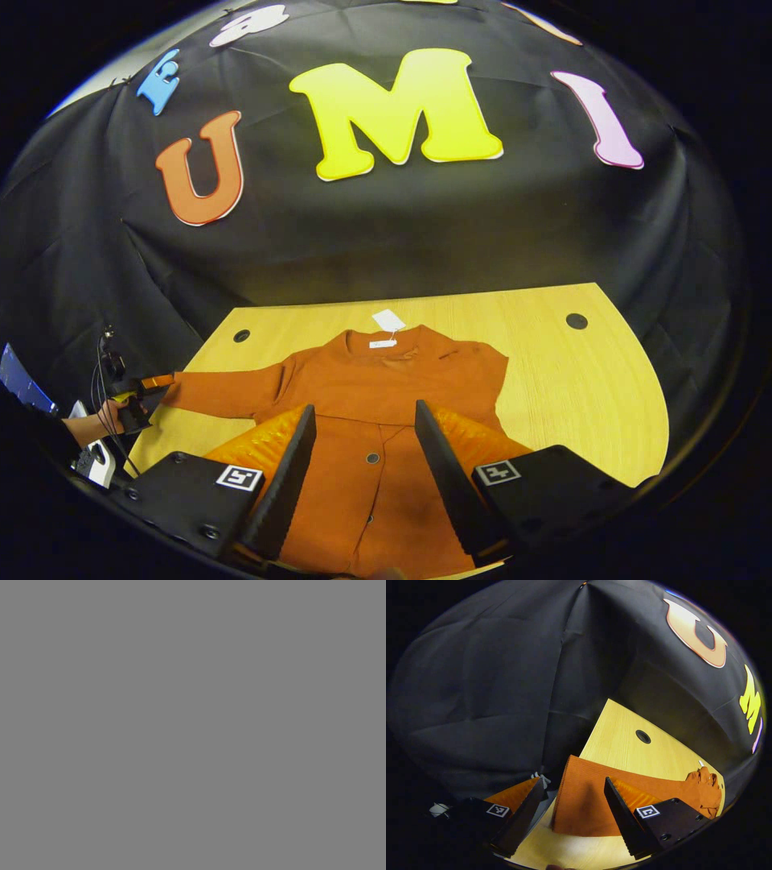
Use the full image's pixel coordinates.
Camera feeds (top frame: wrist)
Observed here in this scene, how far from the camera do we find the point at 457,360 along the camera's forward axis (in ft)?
1.42

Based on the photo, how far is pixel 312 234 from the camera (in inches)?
21.90

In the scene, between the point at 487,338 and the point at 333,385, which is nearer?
the point at 333,385

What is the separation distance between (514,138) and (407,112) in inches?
8.62

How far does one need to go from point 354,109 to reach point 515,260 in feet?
1.68

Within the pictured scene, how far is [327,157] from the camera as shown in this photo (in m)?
0.45

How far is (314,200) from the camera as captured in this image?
50.9 centimetres

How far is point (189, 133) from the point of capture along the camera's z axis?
0.38 m

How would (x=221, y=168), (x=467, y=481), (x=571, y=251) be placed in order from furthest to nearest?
(x=571, y=251)
(x=221, y=168)
(x=467, y=481)

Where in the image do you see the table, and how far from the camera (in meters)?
[570, 379], 0.353 meters

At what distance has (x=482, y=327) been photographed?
0.53 m

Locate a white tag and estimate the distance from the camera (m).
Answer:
(388, 321), 0.598 m

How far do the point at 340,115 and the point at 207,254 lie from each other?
1.771 ft

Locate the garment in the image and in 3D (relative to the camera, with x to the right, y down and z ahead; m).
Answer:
[376,386], at (-0.013, 0.188, 0.414)

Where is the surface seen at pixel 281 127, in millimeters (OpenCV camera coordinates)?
(-209, -395, 413)

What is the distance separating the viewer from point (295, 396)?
16.77 inches

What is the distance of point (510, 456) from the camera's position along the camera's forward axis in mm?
78

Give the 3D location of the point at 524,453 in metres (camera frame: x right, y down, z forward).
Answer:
(0.062, 0.079, 0.078)

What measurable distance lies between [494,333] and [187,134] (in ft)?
2.96

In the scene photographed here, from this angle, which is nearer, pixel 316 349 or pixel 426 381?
pixel 426 381
